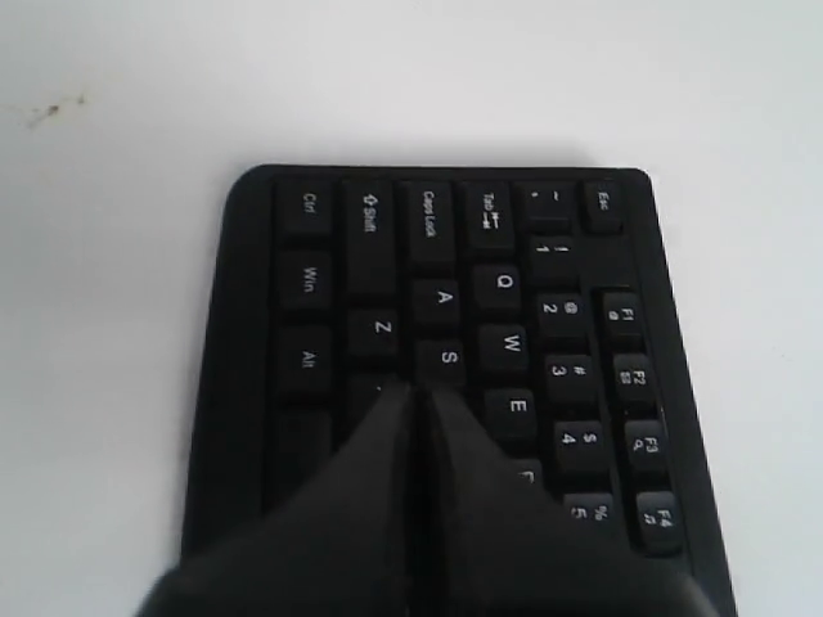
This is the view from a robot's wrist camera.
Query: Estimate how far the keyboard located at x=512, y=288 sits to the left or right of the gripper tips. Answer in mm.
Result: 30 millimetres to the right
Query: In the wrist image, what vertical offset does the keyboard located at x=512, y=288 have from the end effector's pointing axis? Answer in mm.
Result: 5 millimetres up
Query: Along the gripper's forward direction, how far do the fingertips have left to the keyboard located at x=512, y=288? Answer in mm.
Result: 78 millimetres
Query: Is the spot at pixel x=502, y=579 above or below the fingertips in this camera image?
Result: below
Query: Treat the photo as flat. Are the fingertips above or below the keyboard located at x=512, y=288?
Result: below
